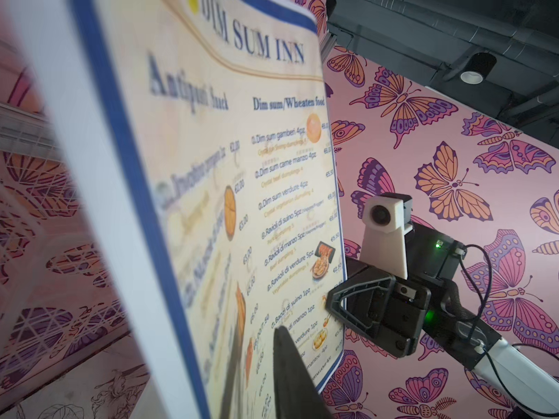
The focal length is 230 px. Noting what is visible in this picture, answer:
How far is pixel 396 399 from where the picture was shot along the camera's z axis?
0.705 m

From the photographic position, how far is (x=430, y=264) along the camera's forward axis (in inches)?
12.43

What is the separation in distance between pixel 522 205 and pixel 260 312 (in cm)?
83.7

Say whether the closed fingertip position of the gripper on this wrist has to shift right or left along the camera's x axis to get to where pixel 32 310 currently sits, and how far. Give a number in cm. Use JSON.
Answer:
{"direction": "left", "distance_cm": 35.2}

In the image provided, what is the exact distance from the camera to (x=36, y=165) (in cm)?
22.7

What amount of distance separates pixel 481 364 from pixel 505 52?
7.524 feet

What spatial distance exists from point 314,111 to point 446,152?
70.7 cm

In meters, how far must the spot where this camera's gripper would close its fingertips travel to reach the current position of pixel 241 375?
0.037

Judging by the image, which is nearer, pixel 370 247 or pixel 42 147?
pixel 42 147

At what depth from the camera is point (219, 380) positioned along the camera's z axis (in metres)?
0.090

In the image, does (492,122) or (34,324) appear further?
(492,122)

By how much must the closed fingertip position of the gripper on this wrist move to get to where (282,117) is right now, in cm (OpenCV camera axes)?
(1.1, -10.0, 4.3)

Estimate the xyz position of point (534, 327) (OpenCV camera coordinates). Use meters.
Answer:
(0.630, 0.275, 0.664)

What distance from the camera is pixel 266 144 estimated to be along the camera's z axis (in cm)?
12.9

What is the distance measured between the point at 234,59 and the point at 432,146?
2.549 ft

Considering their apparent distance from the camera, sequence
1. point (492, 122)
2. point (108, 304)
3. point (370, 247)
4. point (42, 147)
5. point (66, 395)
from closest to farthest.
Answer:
point (42, 147) → point (370, 247) → point (66, 395) → point (108, 304) → point (492, 122)

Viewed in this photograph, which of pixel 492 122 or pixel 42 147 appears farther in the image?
pixel 492 122

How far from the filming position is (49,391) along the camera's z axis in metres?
0.360

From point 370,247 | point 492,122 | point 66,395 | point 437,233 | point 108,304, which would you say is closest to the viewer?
point 370,247

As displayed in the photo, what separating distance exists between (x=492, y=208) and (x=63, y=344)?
1038mm

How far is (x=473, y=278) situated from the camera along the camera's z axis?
27.16 inches

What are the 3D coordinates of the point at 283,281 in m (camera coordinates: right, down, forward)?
(0.001, 0.046, 0.163)

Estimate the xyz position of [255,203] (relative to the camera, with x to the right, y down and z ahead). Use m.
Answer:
(-0.014, -0.003, 0.130)

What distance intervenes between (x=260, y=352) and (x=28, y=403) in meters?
0.473

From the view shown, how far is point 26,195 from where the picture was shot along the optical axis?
23.1 cm

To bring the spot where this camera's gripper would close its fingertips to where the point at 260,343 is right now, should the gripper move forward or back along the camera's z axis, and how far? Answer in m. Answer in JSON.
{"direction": "forward", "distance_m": 0.045}

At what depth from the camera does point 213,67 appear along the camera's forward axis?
0.081 meters
